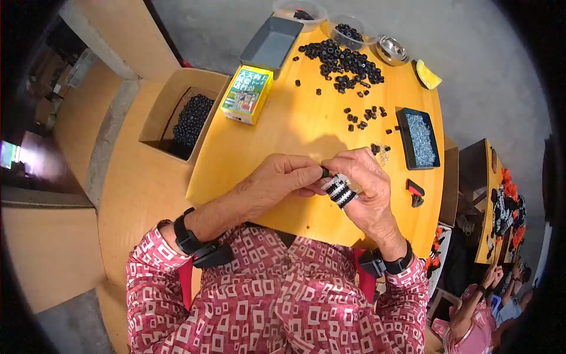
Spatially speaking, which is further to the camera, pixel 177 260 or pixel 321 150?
pixel 321 150

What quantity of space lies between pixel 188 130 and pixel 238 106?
620 millimetres

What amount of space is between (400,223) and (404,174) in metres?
0.111

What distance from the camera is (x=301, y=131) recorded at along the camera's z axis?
0.333 meters

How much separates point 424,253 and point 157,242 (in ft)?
1.830

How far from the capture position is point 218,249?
24.4 cm

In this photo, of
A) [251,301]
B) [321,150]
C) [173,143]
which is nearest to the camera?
[251,301]

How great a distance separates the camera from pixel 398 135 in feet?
1.145

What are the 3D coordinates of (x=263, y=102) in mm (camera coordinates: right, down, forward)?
(-30, -149, 331)

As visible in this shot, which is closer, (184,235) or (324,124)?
(184,235)

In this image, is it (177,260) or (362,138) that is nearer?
(177,260)

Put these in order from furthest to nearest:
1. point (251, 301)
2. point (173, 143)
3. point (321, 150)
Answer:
point (173, 143) > point (321, 150) > point (251, 301)

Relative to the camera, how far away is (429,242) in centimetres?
32.2

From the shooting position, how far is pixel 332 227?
32.0cm

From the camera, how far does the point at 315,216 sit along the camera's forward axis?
1.040 feet

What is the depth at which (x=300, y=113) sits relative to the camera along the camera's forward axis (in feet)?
1.108

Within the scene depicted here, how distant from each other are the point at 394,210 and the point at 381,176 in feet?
0.651

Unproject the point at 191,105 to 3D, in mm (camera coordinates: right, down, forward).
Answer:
(-438, -370, 775)

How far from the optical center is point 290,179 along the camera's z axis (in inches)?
8.59

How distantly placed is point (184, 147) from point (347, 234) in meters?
0.795

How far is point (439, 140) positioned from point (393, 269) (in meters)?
0.394

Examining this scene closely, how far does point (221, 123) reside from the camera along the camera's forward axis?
12.63 inches

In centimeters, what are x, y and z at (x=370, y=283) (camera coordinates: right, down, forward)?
(19.6, 22.6, 31.1)
